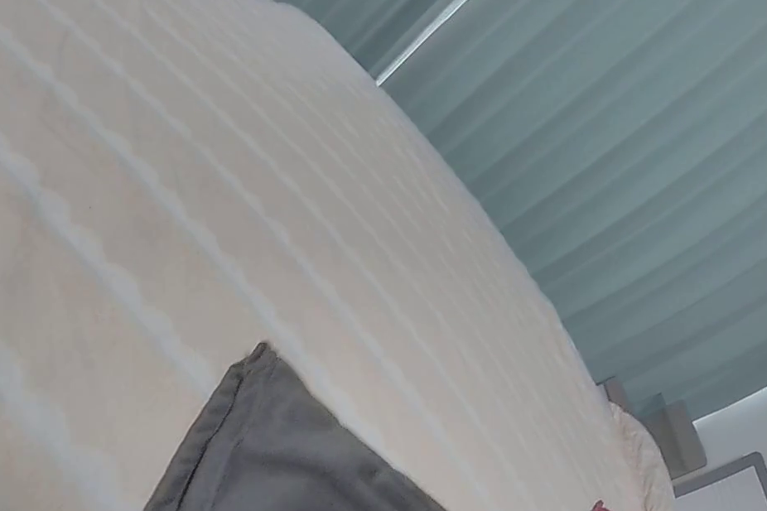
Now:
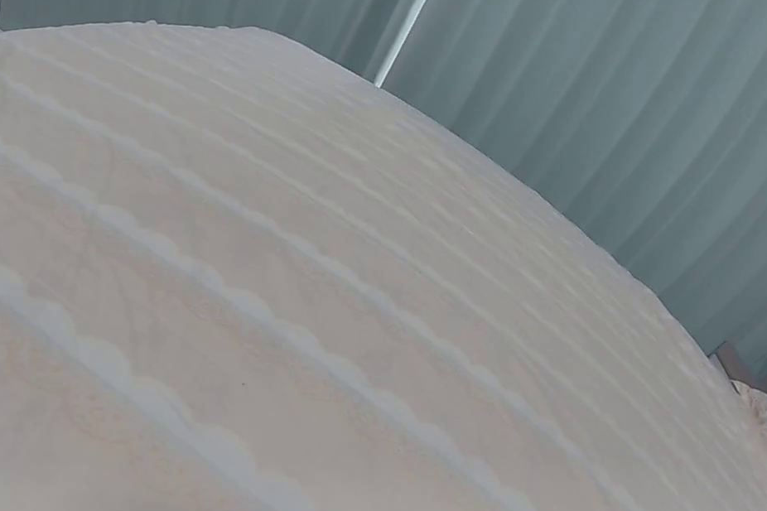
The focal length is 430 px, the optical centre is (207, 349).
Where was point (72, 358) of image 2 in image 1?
[218, 172]
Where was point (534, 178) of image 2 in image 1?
[485, 196]
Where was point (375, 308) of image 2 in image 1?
[348, 211]
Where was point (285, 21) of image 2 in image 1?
[316, 5]
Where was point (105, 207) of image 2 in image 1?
[220, 111]
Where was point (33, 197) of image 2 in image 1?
[184, 92]
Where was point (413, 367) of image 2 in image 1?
[363, 243]
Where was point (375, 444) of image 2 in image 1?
[341, 261]
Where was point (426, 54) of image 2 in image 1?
[426, 70]
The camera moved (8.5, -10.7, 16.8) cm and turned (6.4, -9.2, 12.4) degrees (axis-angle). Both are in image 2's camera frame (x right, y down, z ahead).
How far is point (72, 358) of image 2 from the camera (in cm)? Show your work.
Match in image 1: (218, 172)
Lens distortion: small
Corrected for the turn = (218, 172) rotated by (-6.4, 9.2, -12.4) degrees = (253, 219)
Disparity in x = 253 - 72 = 181 px
Pixels from centre = 253 - 207 = 46 px
Depth = (focal length * move right - pixels from centre * move ahead) / disparity = (430 * 8.5 - 46 * 16.8) / 181 = (3655 - 772.8) / 181 = 2882.2 / 181 = 15.9 cm
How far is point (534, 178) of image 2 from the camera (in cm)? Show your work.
Match in image 1: (485, 196)
Lens distortion: too large to triangulate
Depth by eye: about 96.9 cm
